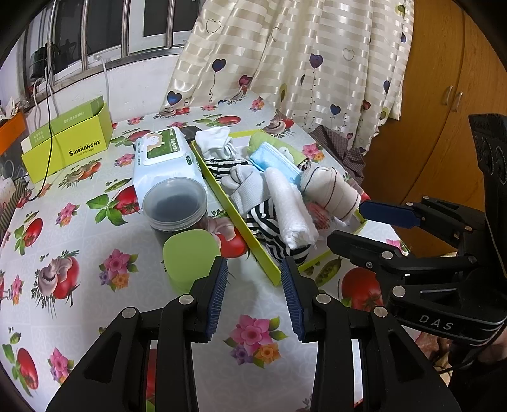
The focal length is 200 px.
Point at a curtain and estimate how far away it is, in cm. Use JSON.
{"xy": [285, 63], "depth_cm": 52.6}
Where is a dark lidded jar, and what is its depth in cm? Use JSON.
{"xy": [174, 202], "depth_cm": 19.4}
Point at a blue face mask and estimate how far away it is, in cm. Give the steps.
Pixel: (274, 158)
Edge pixels: (256, 149), (299, 183)
Size in pixels = sqrt((299 - 256)**2 + (183 - 149)**2) = 55 px
Actual size ~ 7.7 cm
Depth = focal length * actual size / size in pixels = 200 * 7.7 / 55 = 28.0 cm
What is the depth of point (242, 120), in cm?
50.2
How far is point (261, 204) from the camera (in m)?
0.23
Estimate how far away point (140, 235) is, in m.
0.23
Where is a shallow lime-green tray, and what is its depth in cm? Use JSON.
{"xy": [234, 213], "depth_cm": 22.9}
